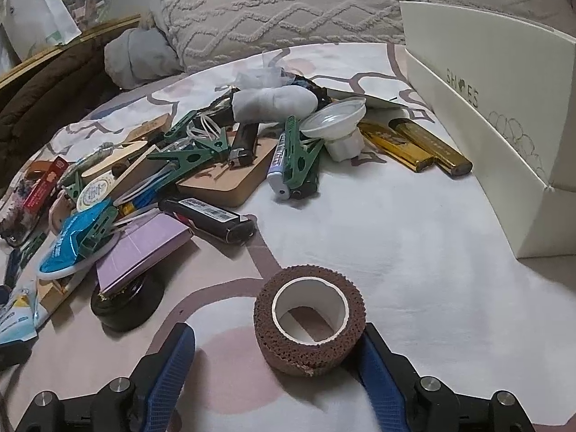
Input: Mirror this picture across its horizontal midline: is the lilac notepad now right or left of centre?
Output: left
Input: If the brown tape roll were nudged slightly to the left from the camera's view, would the brown tape roll and the lilac notepad end up closer together or further apart?
Output: closer together
